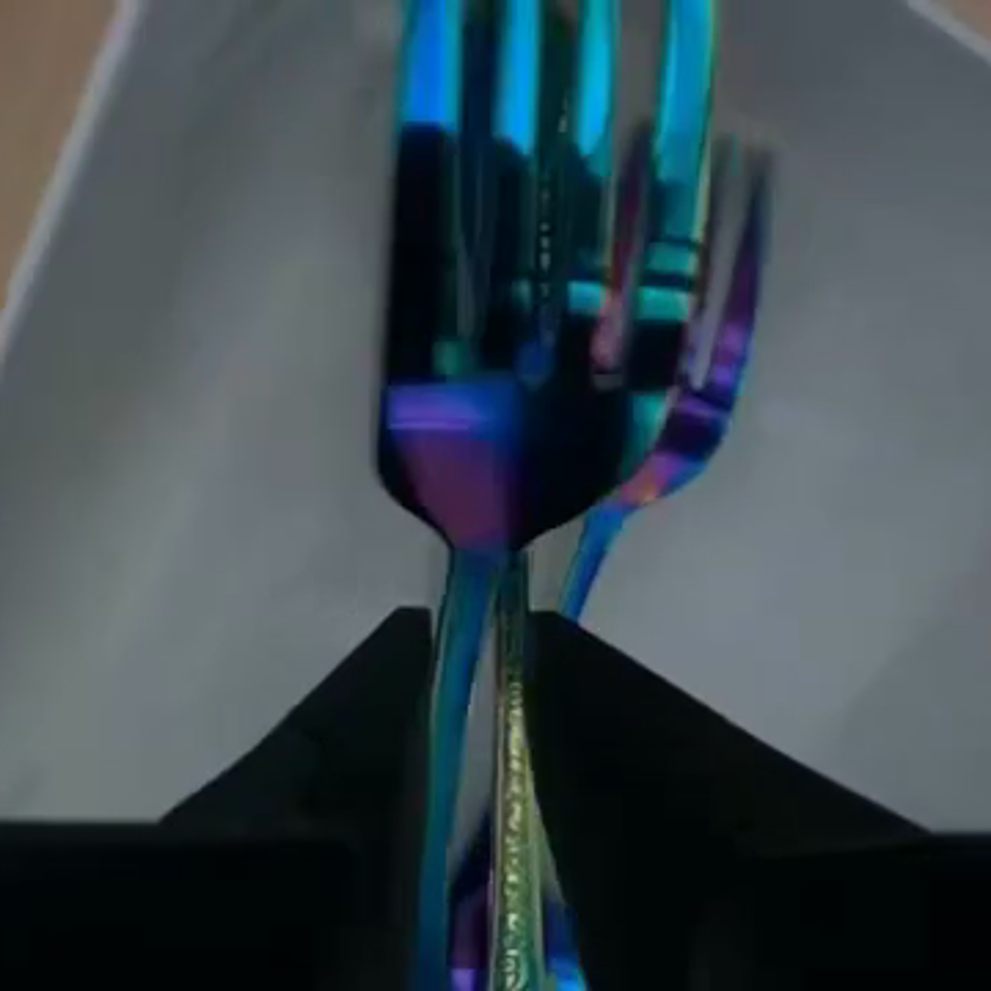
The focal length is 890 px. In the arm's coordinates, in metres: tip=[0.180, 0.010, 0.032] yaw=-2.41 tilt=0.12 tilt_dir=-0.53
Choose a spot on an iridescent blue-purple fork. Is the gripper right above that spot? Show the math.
Iridescent blue-purple fork: pixel (483, 304)
Where the gripper would land: (476, 543)
Gap right in the picture ≈ -0.002 m
Gap up in the picture ≈ 0.042 m
Picture right, in the arm's axes = (cos(yaw), sin(yaw)) = (cos(-2.41), sin(-2.41)) = (-0.744, -0.668)
Picture up, in the arm's axes = (-sin(yaw), cos(yaw)) = (0.668, -0.744)
Move = gap right × picture right + gap up × picture up = -0.002 × (-0.744, -0.668) + 0.042 × (0.668, -0.744) = (0.030, -0.030) m
Goal = tip + move = (0.180, 0.010) + (0.030, -0.030) = (0.210, -0.020) m
Length of the move = √(0.030² + (-0.030)²) = 0.042 m
Lined up (within 0.02 m)? 0.042 ≥ 0.02, so no
